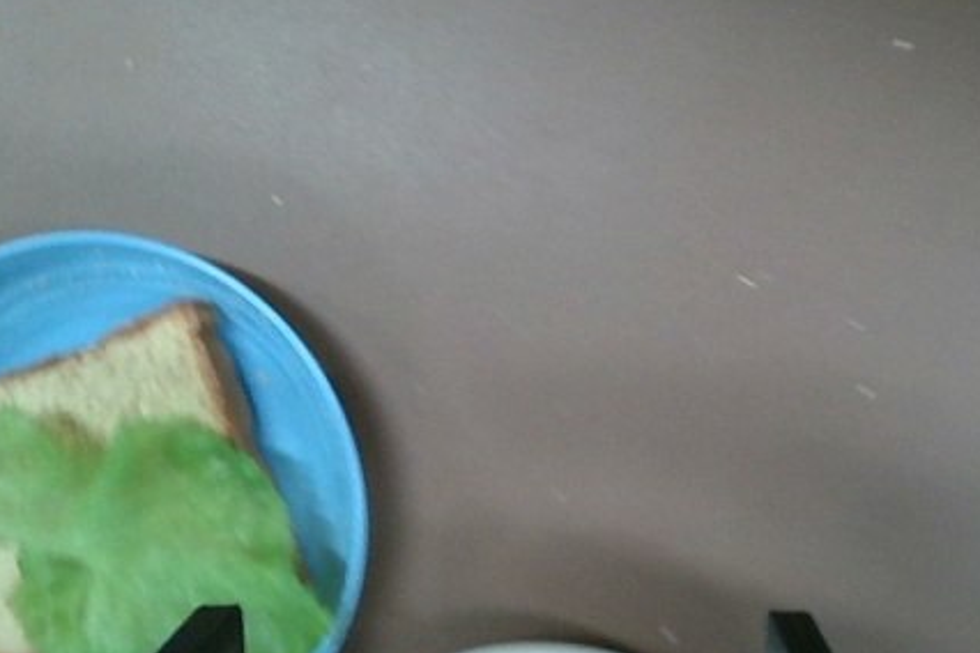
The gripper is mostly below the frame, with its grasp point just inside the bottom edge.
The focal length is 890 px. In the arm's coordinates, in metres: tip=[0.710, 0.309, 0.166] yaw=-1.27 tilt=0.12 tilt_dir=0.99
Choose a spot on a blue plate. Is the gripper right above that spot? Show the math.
Blue plate: at (37, 297)
Spot straight below the gripper: (573, 456)
Error right in the picture ≈ -0.198 m
Error up in the picture ≈ 0.063 m
Picture right, in the arm's axes = (cos(yaw), sin(yaw)) = (cos(-1.27), sin(-1.27)) = (0.296, -0.955)
Picture up, in the arm's axes = (-sin(yaw), cos(yaw)) = (0.955, 0.296)
Move = error right * picture right + error up * picture up = -0.198 * (0.296, -0.955) + 0.063 * (0.955, 0.296) = (0.002, 0.208) m
New position = tip + move = (0.710, 0.309) + (0.002, 0.208) = (0.712, 0.517) m
Length of the move = sqrt(0.002^2 + 0.208^2) = 0.208 m
Lined up (within 0.02 m)? 0.208 >= 0.02, so no
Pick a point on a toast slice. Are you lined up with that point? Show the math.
Toast slice: at (164, 366)
Spot straight below the gripper: (573, 456)
Error right in the picture ≈ -0.145 m
Error up in the picture ≈ 0.037 m
Picture right, in the arm's axes = (cos(yaw), sin(yaw)) = (cos(-1.27), sin(-1.27)) = (0.296, -0.955)
Picture up, in the arm's axes = (-sin(yaw), cos(yaw)) = (0.955, 0.296)
Move = error right * picture right + error up * picture up = -0.145 * (0.296, -0.955) + 0.037 * (0.955, 0.296) = (-0.008, 0.149) m
New position = tip + move = (0.710, 0.309) + (-0.008, 0.149) = (0.702, 0.458) m
Length of the move = sqrt((-0.008)^2 + 0.149^2) = 0.149 m
Lined up (within 0.02 m)? 0.149 >= 0.02, so no
